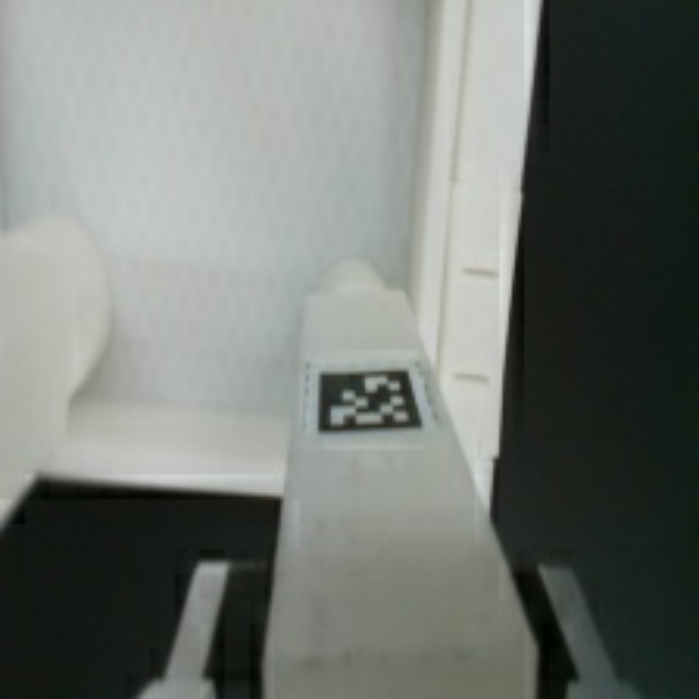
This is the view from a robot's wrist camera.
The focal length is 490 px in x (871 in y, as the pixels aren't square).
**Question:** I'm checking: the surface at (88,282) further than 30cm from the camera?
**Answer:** No

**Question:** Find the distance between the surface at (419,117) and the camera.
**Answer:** Close to 16.9cm.

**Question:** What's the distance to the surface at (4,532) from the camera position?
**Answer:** It's roughly 18.6cm from the lens.

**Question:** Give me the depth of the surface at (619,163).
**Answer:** The depth is 18.4cm.

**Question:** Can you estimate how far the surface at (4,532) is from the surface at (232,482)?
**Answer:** 9.3cm

